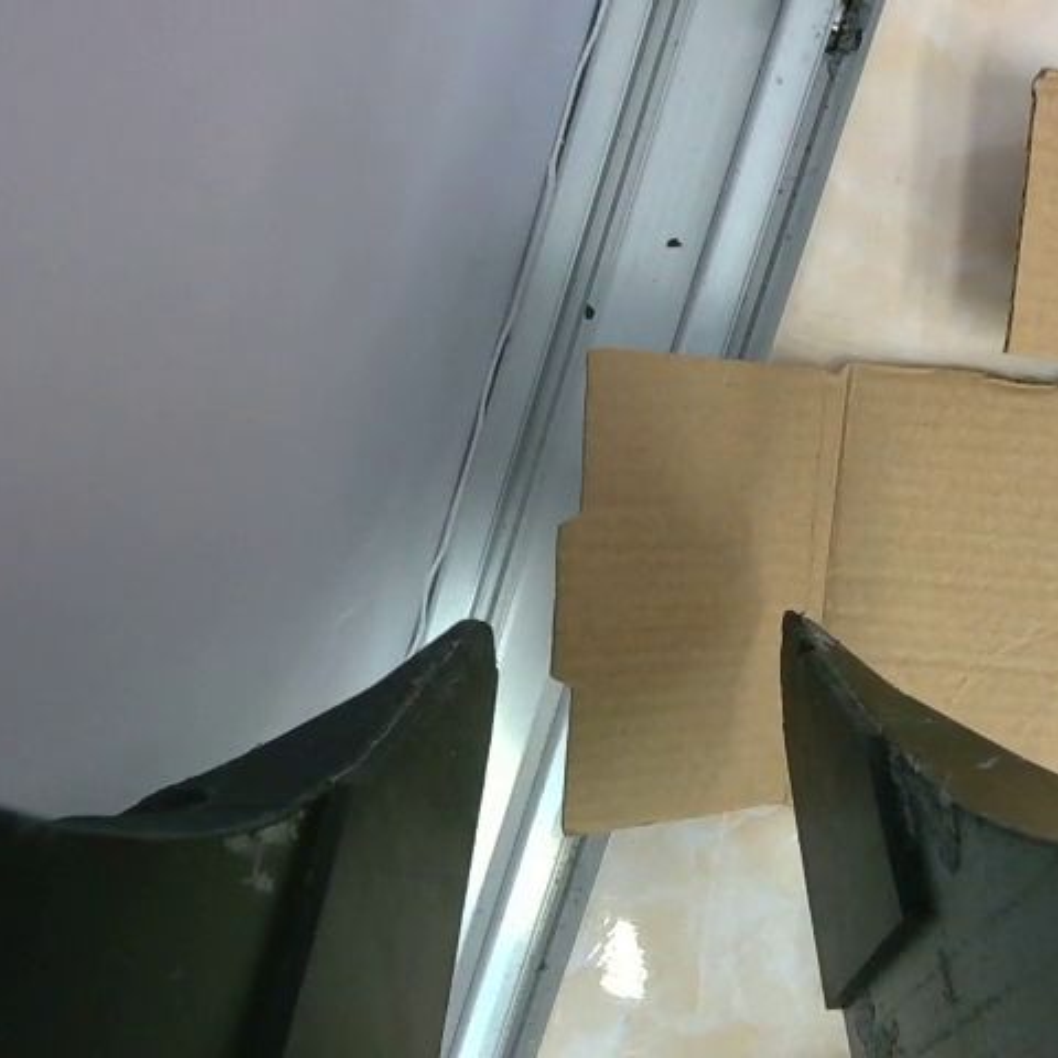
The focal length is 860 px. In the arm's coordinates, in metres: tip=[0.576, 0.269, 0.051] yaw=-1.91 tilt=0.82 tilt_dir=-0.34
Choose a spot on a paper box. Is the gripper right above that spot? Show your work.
Paper box: pixel (688, 578)
Spot straight below the gripper: (634, 639)
Error right in the image ≈ 0.010 m
Error up in the image ≈ 0.010 m
Image right, in the arm's axes = (cos(yaw), sin(yaw)) = (cos(-1.91), sin(-1.91)) = (-0.333, -0.943)
Image up, in the arm's axes = (-sin(yaw), cos(yaw)) = (0.943, -0.333)
Move = error right × image right + error up × image up = 0.010 × (-0.333, -0.943) + 0.010 × (0.943, -0.333) = (0.006, -0.013) m
Target = tip + move = (0.576, 0.269) + (0.006, -0.013) = (0.582, 0.256) m
Length of the move = √(0.006² + (-0.013)²) = 0.014 m
Lined up (within 0.02 m)? 0.014 < 0.02, so yes
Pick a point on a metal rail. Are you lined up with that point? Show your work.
Metal rail: pixel (640, 245)
Spot straight below the gripper: (634, 639)
Error right in the image ≈ 0.002 m
Error up in the image ≈ 0.082 m
Image right, in the arm's axes = (cos(yaw), sin(yaw)) = (cos(-1.91), sin(-1.91)) = (-0.333, -0.943)
Image up, in the arm's axes = (-sin(yaw), cos(yaw)) = (0.943, -0.333)
Move = error right × image right + error up × image up = 0.002 × (-0.333, -0.943) + 0.082 × (0.943, -0.333) = (0.077, -0.029) m
Target = tip + move = (0.576, 0.269) + (0.077, -0.029) = (0.653, 0.240) m
Length of the move = √(0.077² + (-0.029)²) = 0.082 m
Lined up (within 0.02 m)? 0.082 ≥ 0.02, so no
